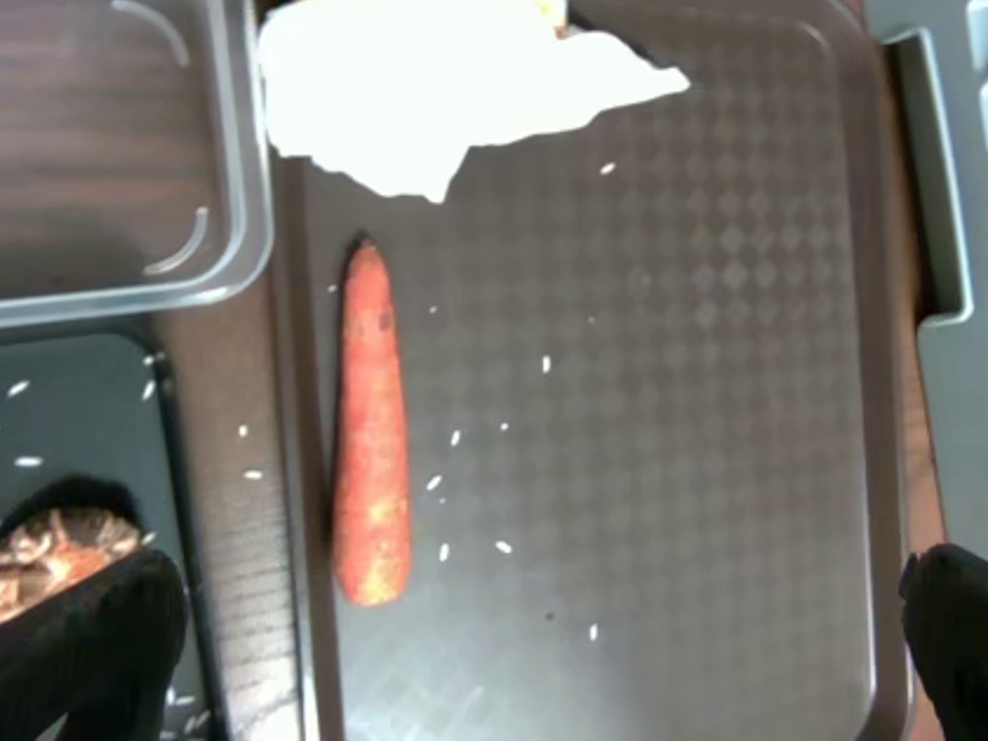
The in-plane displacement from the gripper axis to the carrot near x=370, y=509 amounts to 6.6 cm left and 11.5 cm down.
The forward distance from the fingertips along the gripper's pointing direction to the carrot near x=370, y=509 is 15.2 cm.
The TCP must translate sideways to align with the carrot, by 6.6 cm left.
